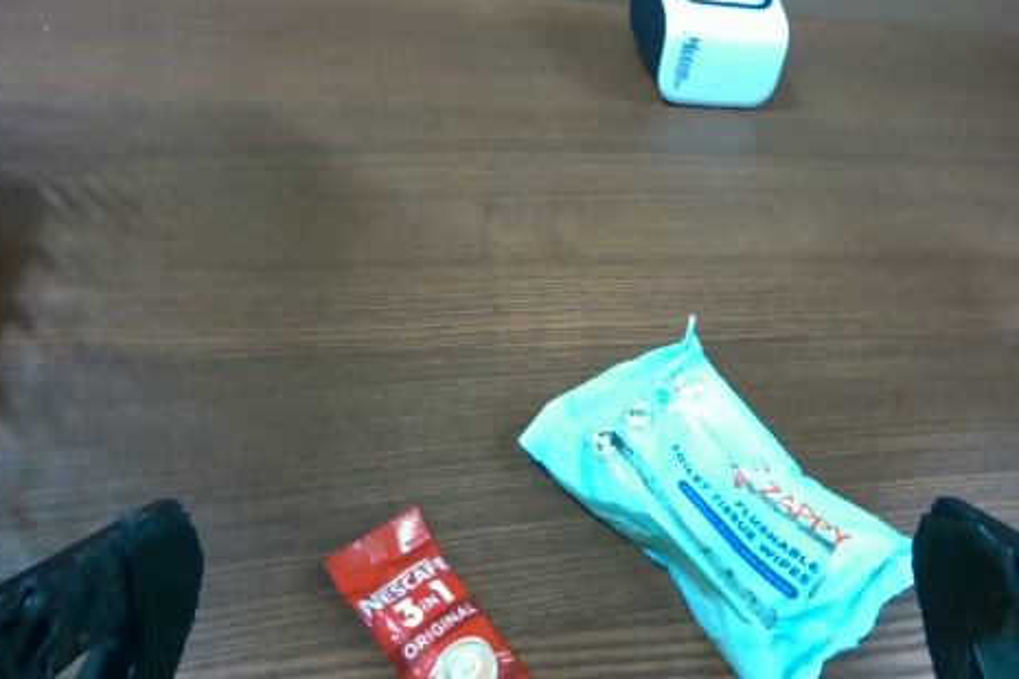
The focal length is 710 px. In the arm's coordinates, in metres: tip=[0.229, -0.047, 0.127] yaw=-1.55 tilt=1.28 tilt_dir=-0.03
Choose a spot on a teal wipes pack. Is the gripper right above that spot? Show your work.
Teal wipes pack: at (726, 515)
Going straight down, the gripper lands: below the image
Offset right in the image: about 0.075 m
Offset up in the image: about 0.074 m
Image right, in the arm's axes = (cos(yaw), sin(yaw)) = (cos(-1.55), sin(-1.55)) = (0.021, -1.000)
Image up, in the arm's axes = (-sin(yaw), cos(yaw)) = (1.000, 0.021)
Move = offset right * image right + offset up * image up = 0.075 * (0.021, -1.000) + 0.074 * (1.000, 0.021) = (0.076, -0.073) m
New position = tip + move = (0.229, -0.047) + (0.076, -0.073) = (0.305, -0.120) m
Distance to move = sqrt(0.076^2 + (-0.073)^2) = 0.105 m
Lined up (within 0.02 m)? 0.105 >= 0.02, so no
